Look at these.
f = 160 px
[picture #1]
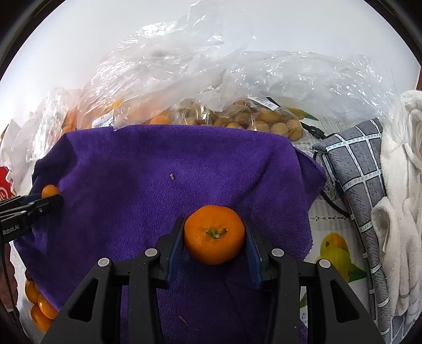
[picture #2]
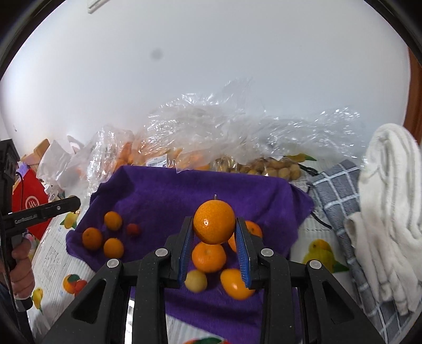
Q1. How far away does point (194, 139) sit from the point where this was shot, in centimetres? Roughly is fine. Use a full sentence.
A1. Point (194, 139) lies at roughly 29 cm from the camera.

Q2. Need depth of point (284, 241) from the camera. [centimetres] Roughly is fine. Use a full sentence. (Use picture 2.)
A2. The photo places point (284, 241) at a depth of 17 cm.

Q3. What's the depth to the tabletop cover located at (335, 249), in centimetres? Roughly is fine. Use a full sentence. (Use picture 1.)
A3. The camera sees the tabletop cover located at (335, 249) at a depth of 11 cm.

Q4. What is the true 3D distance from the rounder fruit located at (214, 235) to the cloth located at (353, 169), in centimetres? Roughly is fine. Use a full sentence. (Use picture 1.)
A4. The vector from the rounder fruit located at (214, 235) to the cloth located at (353, 169) has a length of 14 cm.

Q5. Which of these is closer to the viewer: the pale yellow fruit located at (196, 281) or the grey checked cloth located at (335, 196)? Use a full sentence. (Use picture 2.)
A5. Comparing how far the pale yellow fruit located at (196, 281) and the grey checked cloth located at (335, 196) are from the camera, the nearer is the pale yellow fruit.

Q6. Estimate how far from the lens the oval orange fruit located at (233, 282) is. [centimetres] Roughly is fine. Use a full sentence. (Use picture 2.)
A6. The range from the camera to the oval orange fruit located at (233, 282) is 14 cm.

